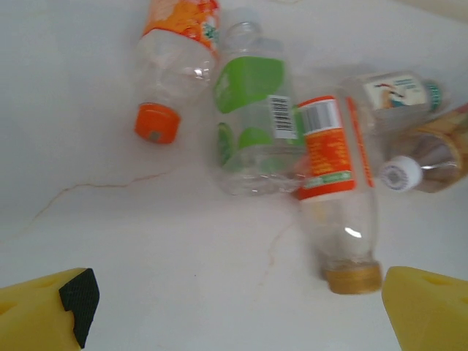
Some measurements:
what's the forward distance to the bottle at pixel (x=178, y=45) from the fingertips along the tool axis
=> 150 millimeters from the fingertips.
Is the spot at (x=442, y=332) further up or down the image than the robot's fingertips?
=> The spot at (x=442, y=332) is further down in the image.
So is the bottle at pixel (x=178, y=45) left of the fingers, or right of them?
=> Left, that's it.
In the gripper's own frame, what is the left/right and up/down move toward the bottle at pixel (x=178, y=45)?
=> Move 42 millimeters to the left and 67 millimeters up.
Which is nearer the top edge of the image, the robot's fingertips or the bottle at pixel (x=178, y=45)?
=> The bottle at pixel (x=178, y=45) is closer to the top edge than the robot's fingertips.
